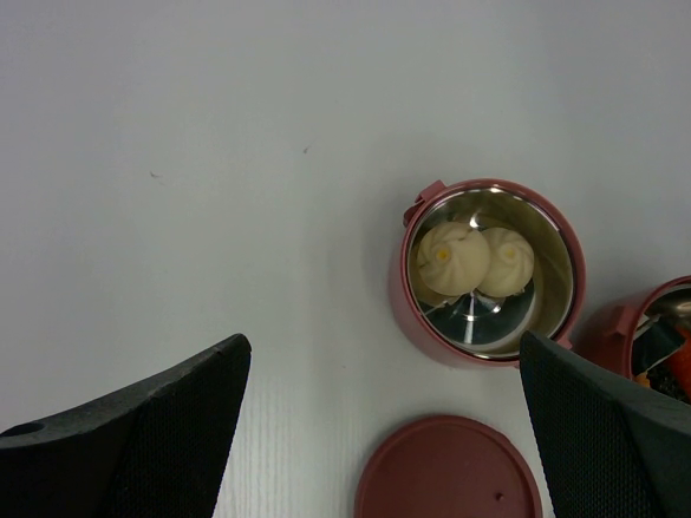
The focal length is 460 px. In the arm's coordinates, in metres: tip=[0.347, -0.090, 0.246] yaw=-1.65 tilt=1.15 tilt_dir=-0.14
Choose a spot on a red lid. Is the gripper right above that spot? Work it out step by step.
Red lid: pixel (444, 478)
Where the gripper would land: (347, 382)
Offset right in the picture ~ 0.077 m
Offset up in the picture ~ -0.074 m
Picture right, in the arm's axes = (cos(yaw), sin(yaw)) = (cos(-1.65), sin(-1.65)) = (-0.079, -0.997)
Picture up, in the arm's axes = (-sin(yaw), cos(yaw)) = (0.997, -0.079)
Move = offset right * picture right + offset up * picture up = 0.077 * (-0.079, -0.997) + (-0.074) * (0.997, -0.079) = (-0.080, -0.071) m
Target = tip + move = (0.347, -0.090) + (-0.080, -0.071) = (0.267, -0.161) m
Distance to move = sqrt((-0.080)**2 + (-0.071)**2) = 0.107 m
Lined up (within 0.02 m)? 0.107 >= 0.02, so no
